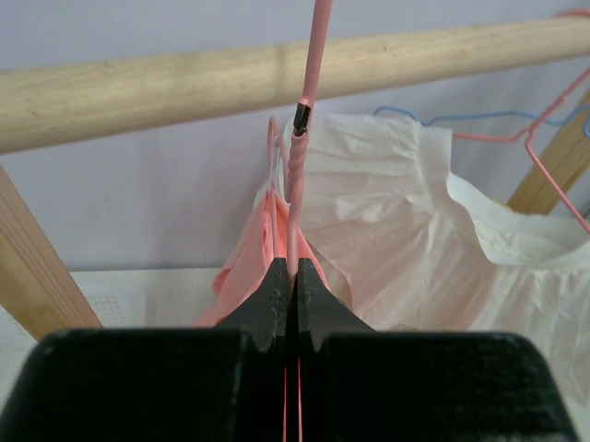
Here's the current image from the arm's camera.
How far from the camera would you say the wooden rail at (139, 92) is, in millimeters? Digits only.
126
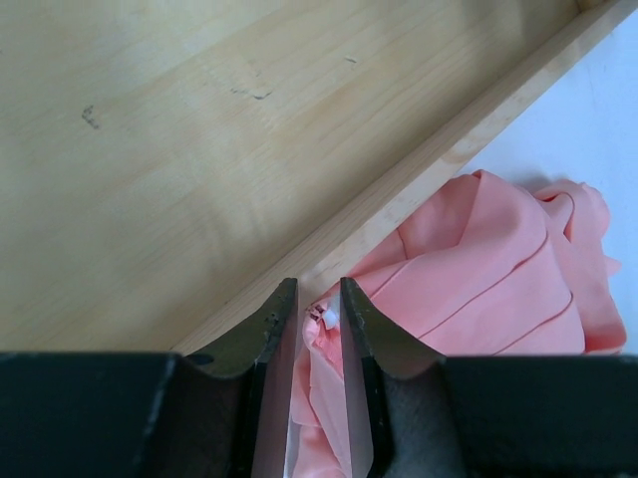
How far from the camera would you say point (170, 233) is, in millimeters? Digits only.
209
